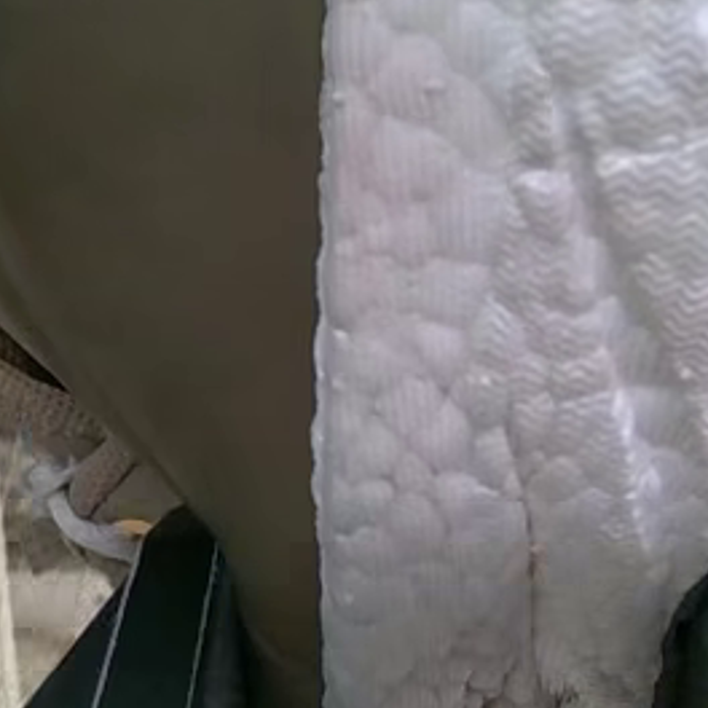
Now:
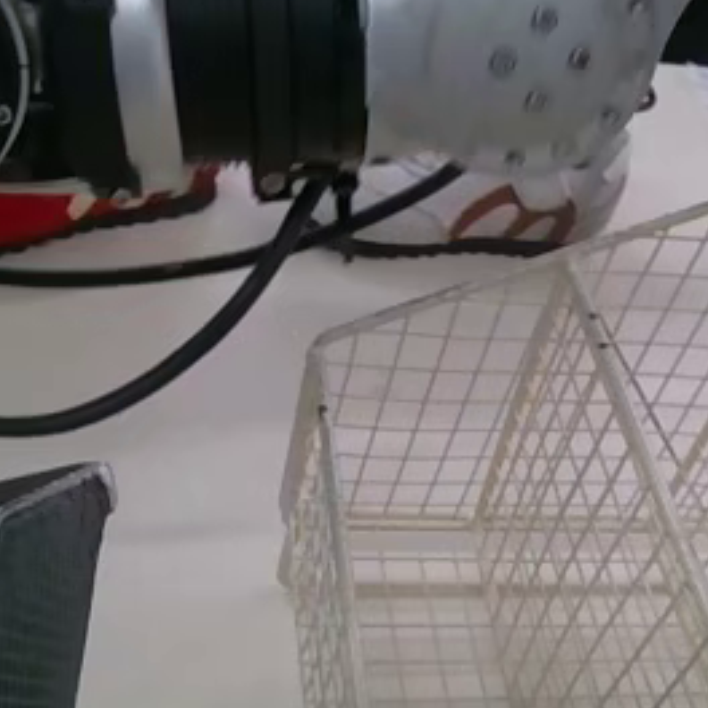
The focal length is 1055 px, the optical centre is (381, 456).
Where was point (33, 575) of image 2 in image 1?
on the gripper
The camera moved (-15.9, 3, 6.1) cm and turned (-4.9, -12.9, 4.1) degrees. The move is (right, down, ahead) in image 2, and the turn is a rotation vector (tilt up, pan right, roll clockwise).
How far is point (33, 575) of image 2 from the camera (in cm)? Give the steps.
In image 1: it moves with the camera, so can't triangulate
Depth by eye ≈ 8.2 cm
